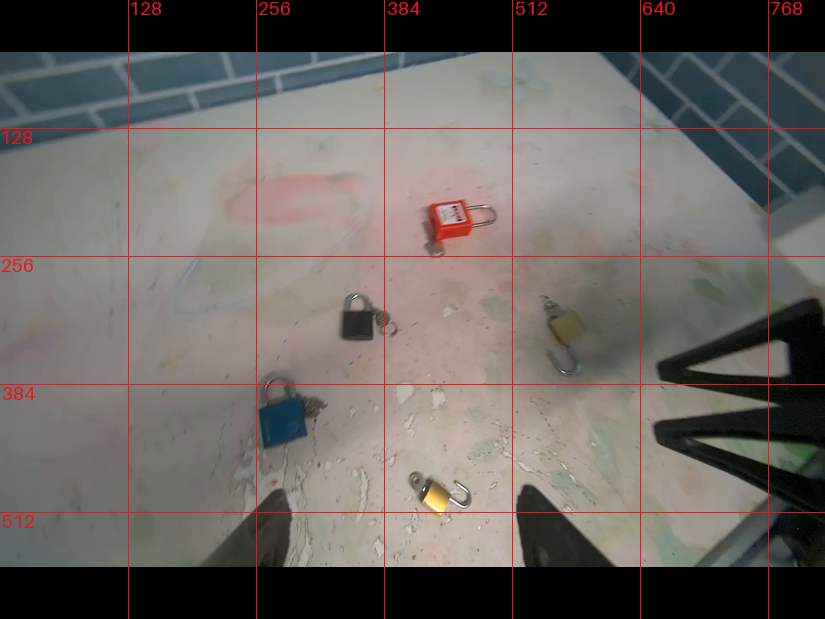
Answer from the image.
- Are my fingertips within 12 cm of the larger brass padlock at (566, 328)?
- no
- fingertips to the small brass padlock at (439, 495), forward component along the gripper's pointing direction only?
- 10.8 cm
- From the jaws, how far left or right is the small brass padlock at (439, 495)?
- 3.6 cm to the right
